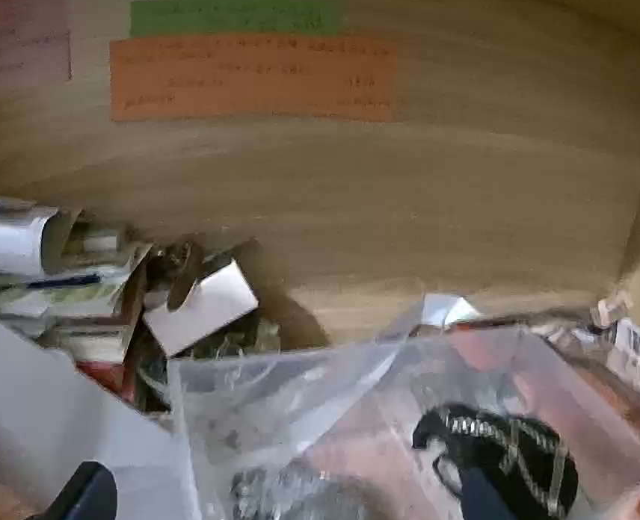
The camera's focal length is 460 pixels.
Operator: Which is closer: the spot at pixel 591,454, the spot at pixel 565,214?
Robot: the spot at pixel 591,454
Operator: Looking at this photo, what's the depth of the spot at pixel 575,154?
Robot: 0.397 m
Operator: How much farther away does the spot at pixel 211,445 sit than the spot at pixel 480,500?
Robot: 0.182 m
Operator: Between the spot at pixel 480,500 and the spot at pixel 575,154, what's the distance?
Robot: 0.406 m
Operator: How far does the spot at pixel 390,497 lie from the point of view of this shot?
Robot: 0.257 m
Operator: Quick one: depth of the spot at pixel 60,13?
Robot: 0.255 m
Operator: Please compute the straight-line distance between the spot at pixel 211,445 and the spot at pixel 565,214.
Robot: 0.394 m
